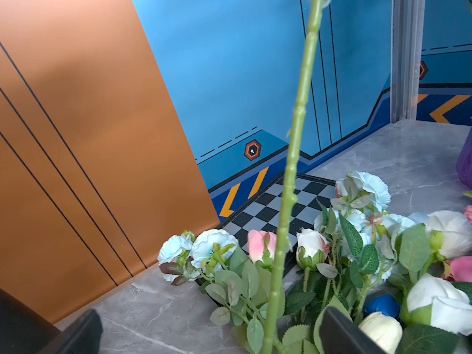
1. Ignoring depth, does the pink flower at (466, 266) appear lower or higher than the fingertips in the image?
higher
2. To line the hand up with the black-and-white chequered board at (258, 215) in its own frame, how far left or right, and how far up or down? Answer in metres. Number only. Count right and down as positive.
+0.091, +0.170
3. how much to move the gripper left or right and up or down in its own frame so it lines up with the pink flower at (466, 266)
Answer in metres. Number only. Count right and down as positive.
+0.291, +0.108
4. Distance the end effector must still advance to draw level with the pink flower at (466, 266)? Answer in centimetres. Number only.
13.8
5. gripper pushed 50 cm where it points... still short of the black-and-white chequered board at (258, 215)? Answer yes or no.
no
